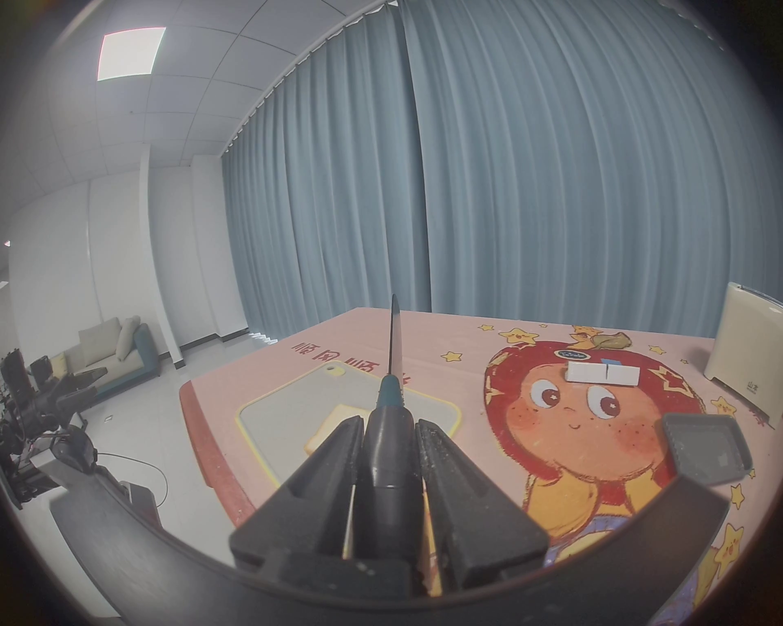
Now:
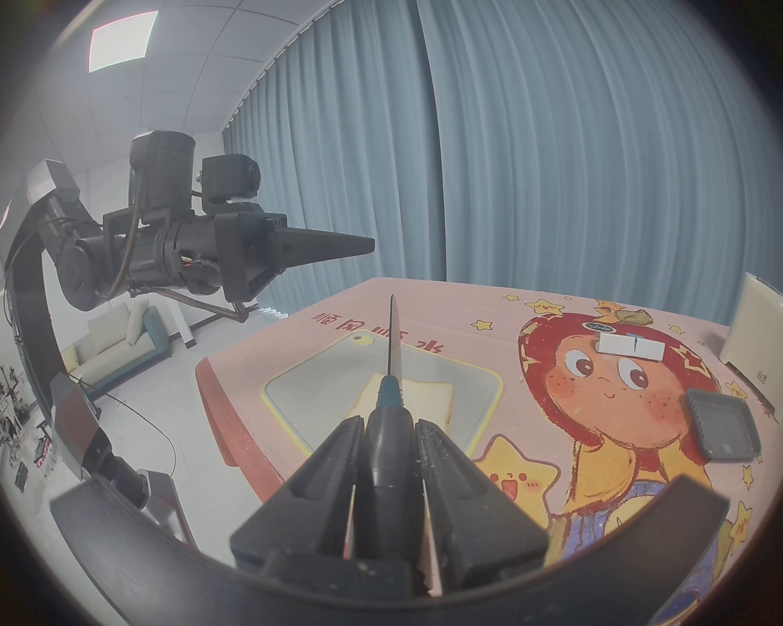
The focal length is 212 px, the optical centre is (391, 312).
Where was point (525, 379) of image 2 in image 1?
[486, 411]
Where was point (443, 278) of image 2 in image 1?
[427, 309]
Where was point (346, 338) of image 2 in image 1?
[320, 369]
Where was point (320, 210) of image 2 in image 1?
[311, 239]
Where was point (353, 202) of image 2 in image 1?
[343, 232]
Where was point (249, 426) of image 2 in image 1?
[222, 447]
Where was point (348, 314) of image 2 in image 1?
[326, 345]
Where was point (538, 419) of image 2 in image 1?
[492, 452]
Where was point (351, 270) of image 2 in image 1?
[340, 300]
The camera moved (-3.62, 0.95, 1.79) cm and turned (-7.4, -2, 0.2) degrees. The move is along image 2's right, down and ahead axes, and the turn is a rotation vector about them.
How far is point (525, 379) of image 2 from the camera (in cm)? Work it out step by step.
Match in image 1: (486, 411)
Lens distortion: too large to triangulate
Depth by eye ≈ 21.7 cm
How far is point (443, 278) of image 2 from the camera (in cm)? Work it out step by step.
Match in image 1: (427, 309)
Lens distortion: small
Corrected for the turn = (427, 309) rotated by (7.4, 2, -0.2) degrees = (435, 281)
Parallax in x = 435 - 443 = -8 px, too small to triangulate
Depth by eye ≈ 112.0 cm
